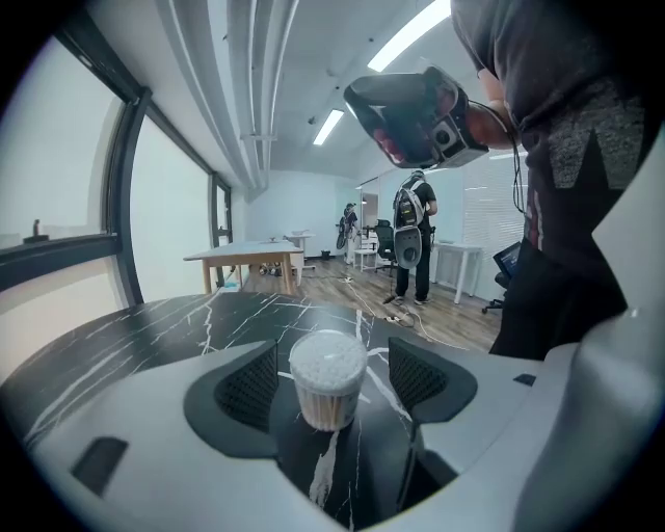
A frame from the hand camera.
[INFO] more remote of the spot at pixel (329, 294) and the spot at pixel (224, 338): the spot at pixel (329, 294)
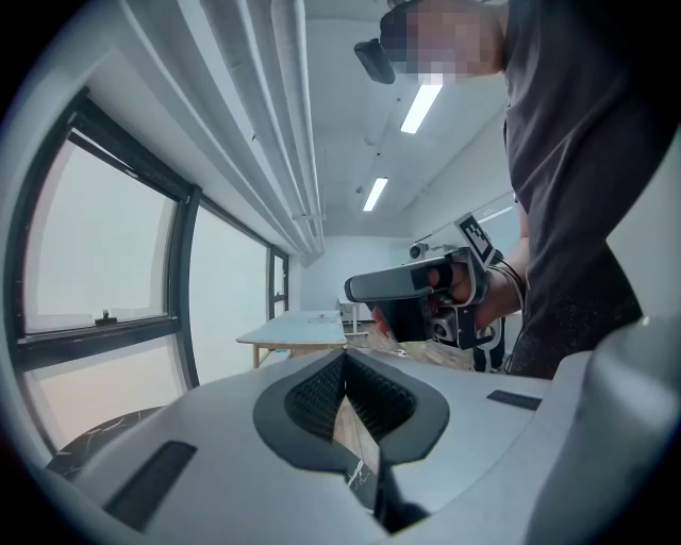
[INFO] more remote of the spot at pixel (371, 286) and the spot at pixel (419, 183): the spot at pixel (419, 183)
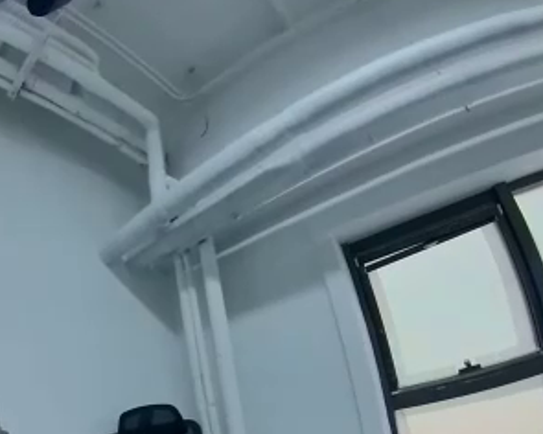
[INFO] more remote of the spot at pixel (72, 230) and the spot at pixel (19, 330): the spot at pixel (72, 230)
